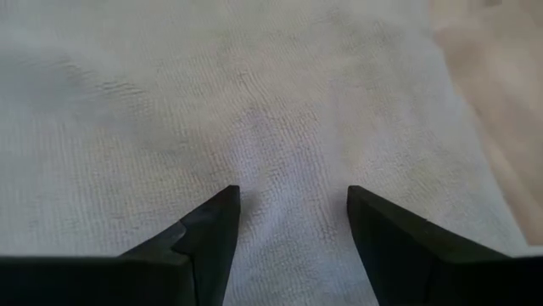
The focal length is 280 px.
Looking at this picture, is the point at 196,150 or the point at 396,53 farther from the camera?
the point at 396,53

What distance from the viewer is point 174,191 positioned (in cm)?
10.6

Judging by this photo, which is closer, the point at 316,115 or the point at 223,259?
the point at 223,259

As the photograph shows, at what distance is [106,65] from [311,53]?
0.306ft

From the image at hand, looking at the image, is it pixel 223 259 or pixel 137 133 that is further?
pixel 137 133

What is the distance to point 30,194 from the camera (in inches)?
3.79

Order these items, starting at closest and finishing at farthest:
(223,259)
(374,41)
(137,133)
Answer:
(223,259), (137,133), (374,41)

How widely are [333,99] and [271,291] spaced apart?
8.7 centimetres

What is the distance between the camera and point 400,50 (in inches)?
5.80

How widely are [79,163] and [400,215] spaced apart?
0.367ft

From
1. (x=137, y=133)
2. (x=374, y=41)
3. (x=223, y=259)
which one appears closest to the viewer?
(x=223, y=259)

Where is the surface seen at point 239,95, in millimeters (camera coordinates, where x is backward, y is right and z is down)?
(-122, -13, -25)

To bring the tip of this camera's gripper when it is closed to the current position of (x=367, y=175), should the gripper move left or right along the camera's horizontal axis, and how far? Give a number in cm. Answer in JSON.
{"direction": "right", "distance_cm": 3.3}

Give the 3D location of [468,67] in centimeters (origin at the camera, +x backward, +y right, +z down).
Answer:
(-16.3, 11.9, -5.1)

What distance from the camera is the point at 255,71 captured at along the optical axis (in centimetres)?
12.8

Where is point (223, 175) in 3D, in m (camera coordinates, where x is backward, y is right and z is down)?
(-0.110, -0.019, 0.009)

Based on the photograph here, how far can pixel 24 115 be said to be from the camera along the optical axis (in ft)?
0.34

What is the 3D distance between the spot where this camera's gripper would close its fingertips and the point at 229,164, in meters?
0.03

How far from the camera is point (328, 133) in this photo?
0.406ft

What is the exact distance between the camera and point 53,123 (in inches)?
4.11

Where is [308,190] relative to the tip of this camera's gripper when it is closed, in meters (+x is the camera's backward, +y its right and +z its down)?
(-0.004, 0.005, -0.003)

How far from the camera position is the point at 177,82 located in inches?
4.68

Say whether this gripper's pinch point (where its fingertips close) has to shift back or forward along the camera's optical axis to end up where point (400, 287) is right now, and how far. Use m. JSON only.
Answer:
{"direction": "back", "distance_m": 0.037}

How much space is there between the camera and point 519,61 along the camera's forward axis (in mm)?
174

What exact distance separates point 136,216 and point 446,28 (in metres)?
0.20

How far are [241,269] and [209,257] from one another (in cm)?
4.0

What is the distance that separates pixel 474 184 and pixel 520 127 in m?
0.06
